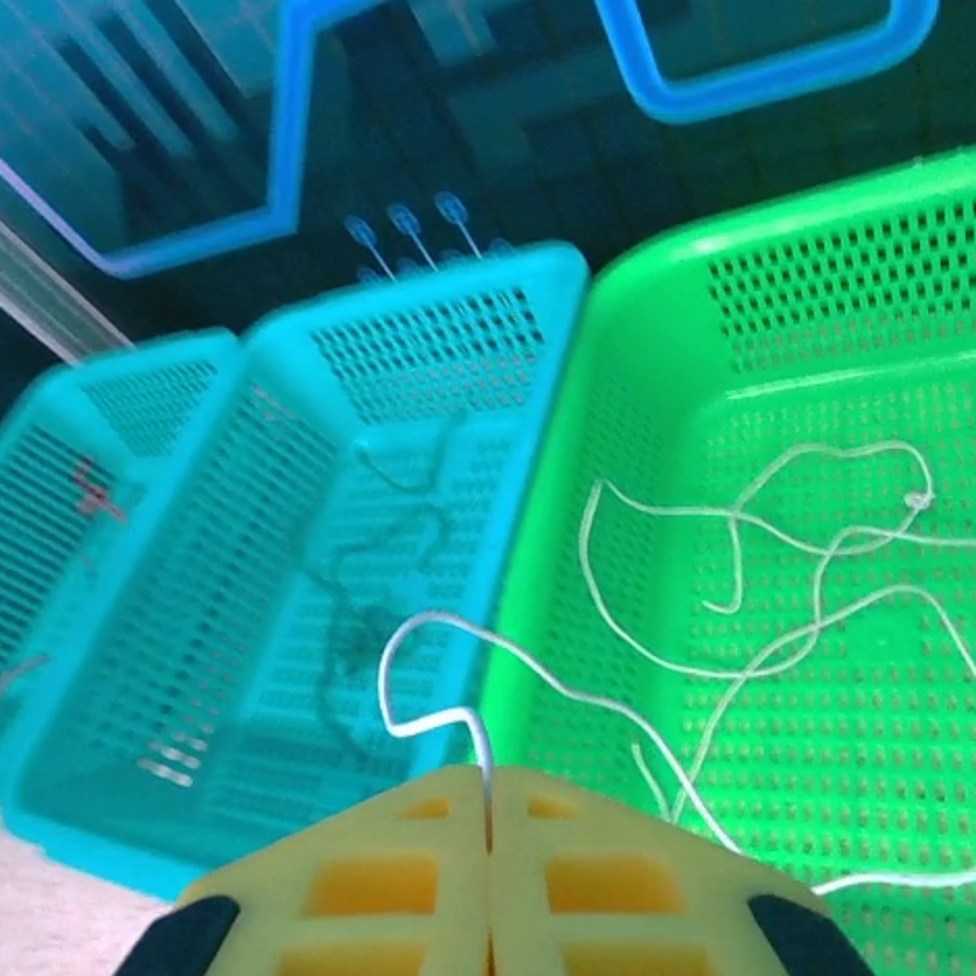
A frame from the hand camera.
how much further does the gripper need to advance to be level with the green basket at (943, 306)
Report lengths in centimeters.
=> about 32.5cm
Need the left-right offset of the green basket wrt the fingertips. Report lengths in centimeters.
=> right by 22.2cm
